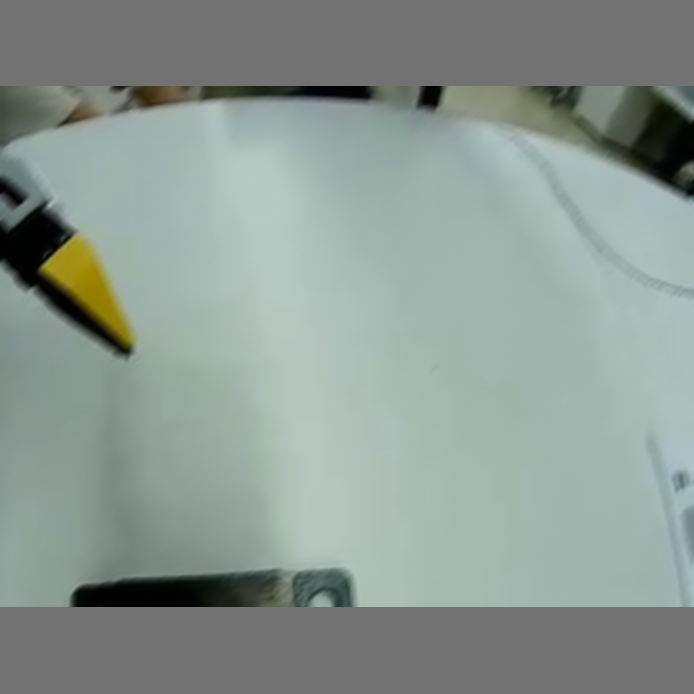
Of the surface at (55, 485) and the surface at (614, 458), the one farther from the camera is the surface at (614, 458).
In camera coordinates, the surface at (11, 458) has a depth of 19.6cm.
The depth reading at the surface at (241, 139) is 40.7cm.
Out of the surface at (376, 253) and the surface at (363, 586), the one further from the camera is the surface at (376, 253).
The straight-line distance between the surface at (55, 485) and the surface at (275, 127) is 39.7cm.
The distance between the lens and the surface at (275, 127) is 43.1cm.
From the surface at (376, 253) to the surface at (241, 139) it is 19.9cm.
